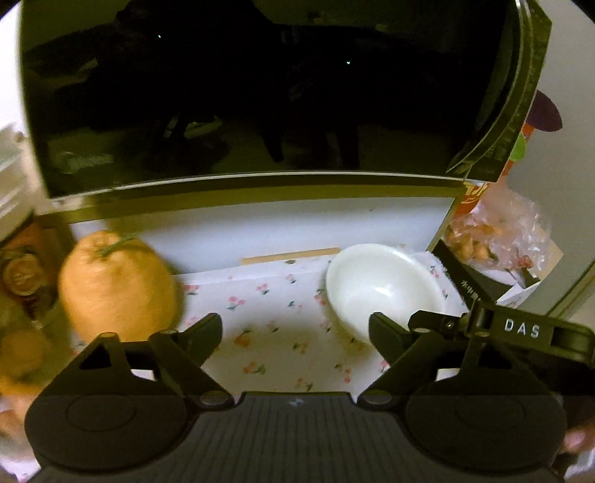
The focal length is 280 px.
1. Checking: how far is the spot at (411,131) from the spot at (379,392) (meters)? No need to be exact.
0.19m
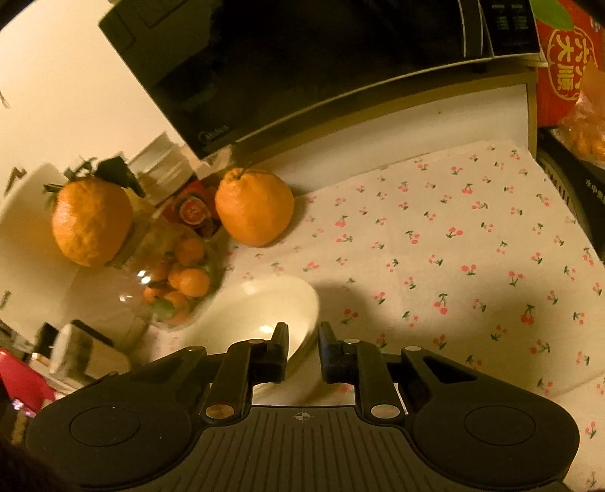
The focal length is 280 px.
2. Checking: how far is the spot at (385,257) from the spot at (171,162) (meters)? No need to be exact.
0.28m
